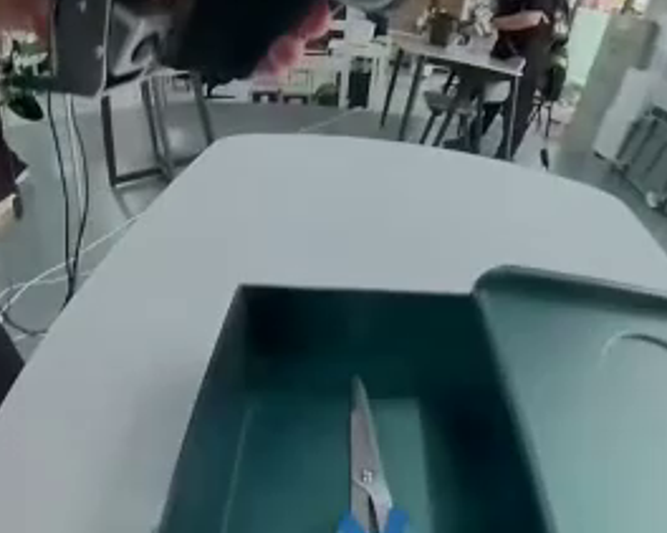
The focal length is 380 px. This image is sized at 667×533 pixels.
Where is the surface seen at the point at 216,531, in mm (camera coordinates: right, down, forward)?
(-59, 117, 146)

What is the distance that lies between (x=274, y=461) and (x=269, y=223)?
0.237 meters

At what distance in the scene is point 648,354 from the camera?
0.153 metres

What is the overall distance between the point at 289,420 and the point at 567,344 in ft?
0.501

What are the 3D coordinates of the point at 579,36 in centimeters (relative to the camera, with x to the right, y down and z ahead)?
(331.6, -356.8, 470.2)

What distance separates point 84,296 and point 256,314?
0.173 metres

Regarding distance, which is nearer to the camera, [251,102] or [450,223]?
[450,223]

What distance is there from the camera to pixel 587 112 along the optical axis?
4157 millimetres

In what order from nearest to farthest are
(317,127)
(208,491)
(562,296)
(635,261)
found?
1. (208,491)
2. (562,296)
3. (635,261)
4. (317,127)

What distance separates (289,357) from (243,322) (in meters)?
0.038

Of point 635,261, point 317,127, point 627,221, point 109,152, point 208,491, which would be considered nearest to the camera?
point 208,491

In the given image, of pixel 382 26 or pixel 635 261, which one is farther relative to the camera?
pixel 382 26

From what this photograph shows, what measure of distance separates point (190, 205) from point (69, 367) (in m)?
0.211

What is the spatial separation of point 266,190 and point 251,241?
99 millimetres

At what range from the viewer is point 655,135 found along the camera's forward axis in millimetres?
2967

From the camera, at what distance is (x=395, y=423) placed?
197 mm

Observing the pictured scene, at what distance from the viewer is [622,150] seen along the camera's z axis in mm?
3420

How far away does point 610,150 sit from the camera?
3615 millimetres

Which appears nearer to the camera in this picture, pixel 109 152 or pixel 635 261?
pixel 635 261

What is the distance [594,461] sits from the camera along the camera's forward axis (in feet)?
0.365

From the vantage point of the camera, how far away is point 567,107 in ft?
15.418

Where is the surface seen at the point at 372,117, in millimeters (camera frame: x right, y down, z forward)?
(332, -1392, 3587)

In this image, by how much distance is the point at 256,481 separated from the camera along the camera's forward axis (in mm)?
172
